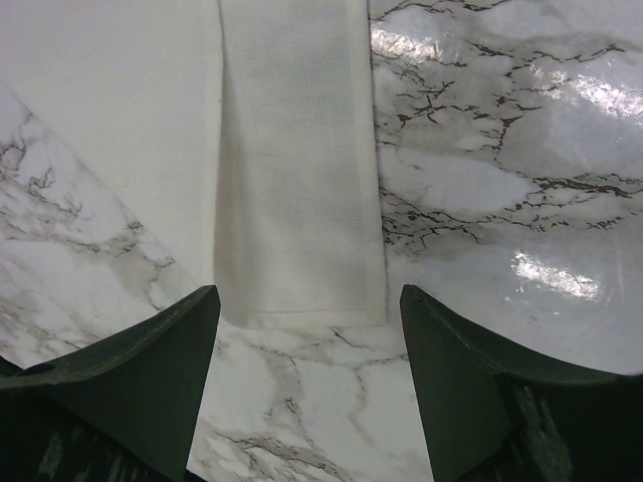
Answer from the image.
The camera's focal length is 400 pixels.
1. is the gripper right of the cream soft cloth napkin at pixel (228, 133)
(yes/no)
Yes
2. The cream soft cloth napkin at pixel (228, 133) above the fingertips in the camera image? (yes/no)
Yes
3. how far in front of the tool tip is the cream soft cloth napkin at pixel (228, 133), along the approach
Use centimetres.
9.3
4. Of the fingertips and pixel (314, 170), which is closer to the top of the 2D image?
Pixel (314, 170)
